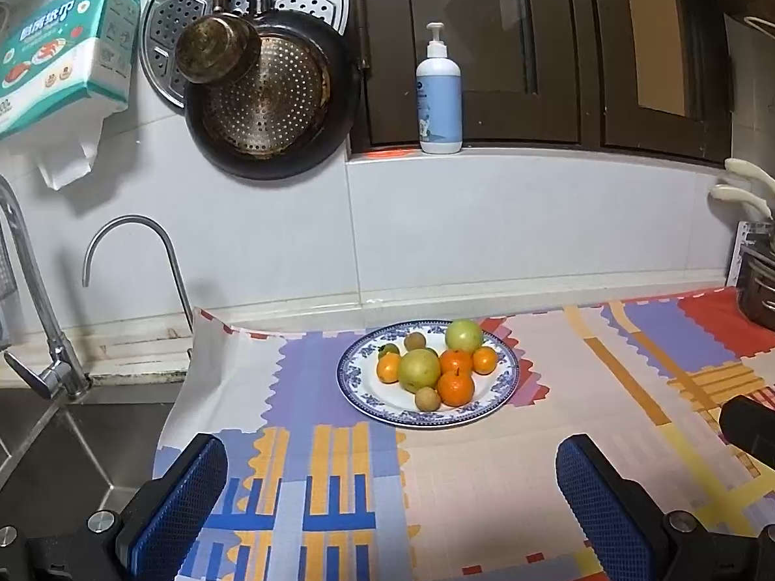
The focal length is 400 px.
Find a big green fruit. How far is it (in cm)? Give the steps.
Location: (419, 367)
Opposite edges: (399, 377), (438, 361)
Size in pixels = √((438 − 399)² + (377 − 361)²) = 42 px
Actual size ≈ 4.7 cm
Depth = focal length × actual size / size in pixels = 400 × 4.7 / 42 = 44.8 cm
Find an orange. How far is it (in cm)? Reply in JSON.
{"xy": [455, 387], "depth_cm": 41.3}
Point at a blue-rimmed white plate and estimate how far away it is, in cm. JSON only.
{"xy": [387, 402], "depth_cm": 43.3}
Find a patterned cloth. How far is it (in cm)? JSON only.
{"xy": [426, 573], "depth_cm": 25.5}
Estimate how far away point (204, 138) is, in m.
0.420
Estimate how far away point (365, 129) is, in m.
0.527
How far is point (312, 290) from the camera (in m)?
0.566
